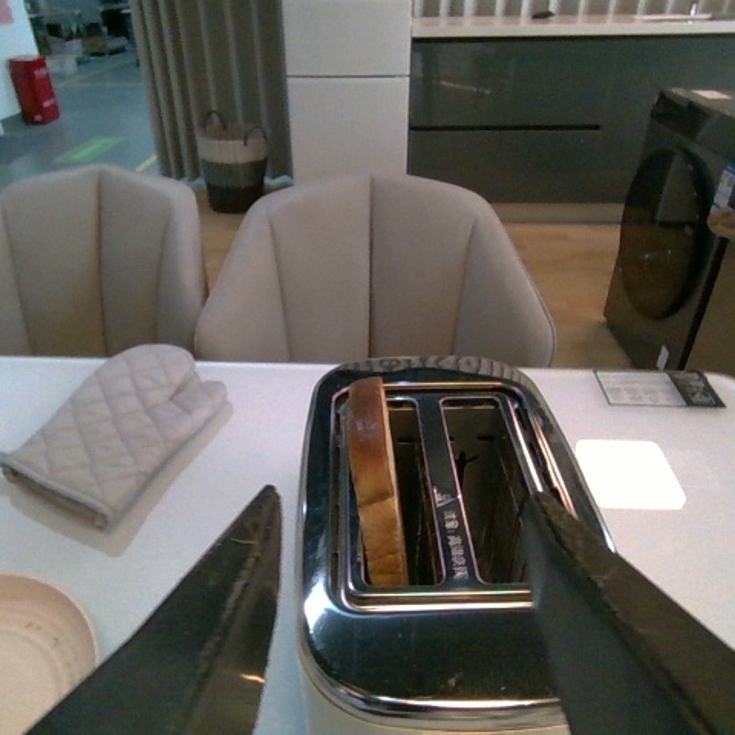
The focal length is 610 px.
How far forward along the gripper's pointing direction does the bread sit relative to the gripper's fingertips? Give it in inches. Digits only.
6.0

